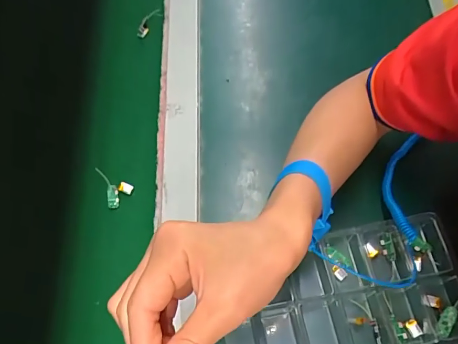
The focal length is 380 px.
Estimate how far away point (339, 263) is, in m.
0.376
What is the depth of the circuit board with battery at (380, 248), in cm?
38.1
